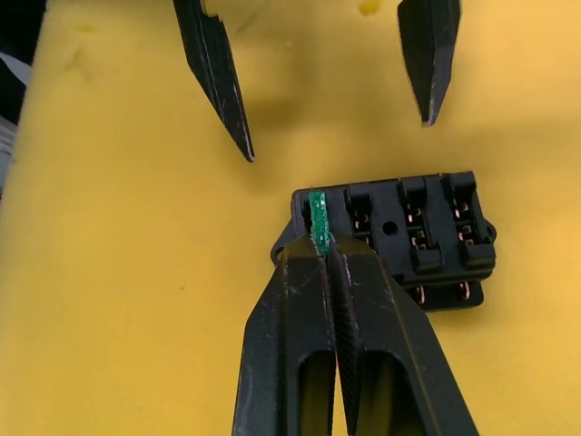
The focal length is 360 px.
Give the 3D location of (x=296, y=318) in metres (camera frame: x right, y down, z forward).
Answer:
(0.001, 0.018, 0.063)

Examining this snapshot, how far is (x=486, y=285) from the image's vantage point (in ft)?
0.421

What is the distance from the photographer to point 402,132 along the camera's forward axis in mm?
147

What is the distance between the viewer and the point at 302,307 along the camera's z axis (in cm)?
6.5

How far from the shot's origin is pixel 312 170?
0.483ft

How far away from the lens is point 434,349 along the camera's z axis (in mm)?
61

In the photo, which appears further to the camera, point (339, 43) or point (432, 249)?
point (339, 43)

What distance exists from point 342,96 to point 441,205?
0.070 metres

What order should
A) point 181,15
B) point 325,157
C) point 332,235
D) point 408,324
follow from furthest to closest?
1. point 325,157
2. point 181,15
3. point 332,235
4. point 408,324

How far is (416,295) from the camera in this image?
12.1cm

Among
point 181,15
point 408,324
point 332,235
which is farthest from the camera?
point 181,15

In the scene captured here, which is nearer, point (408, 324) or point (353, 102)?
point (408, 324)

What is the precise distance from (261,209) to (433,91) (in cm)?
8.0

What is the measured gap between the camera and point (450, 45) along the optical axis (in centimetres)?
12.7

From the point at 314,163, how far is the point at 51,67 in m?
0.153

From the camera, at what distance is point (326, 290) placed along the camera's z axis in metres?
0.068

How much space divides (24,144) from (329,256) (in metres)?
0.168

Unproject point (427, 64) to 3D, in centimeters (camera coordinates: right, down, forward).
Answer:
(5.1, -5.8, 13.1)

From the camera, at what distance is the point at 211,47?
12.4cm

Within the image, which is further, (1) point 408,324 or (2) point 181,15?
(2) point 181,15

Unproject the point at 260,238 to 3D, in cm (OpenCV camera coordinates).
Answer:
(-1.2, 0.9, 13.9)

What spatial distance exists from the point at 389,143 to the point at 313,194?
52 mm
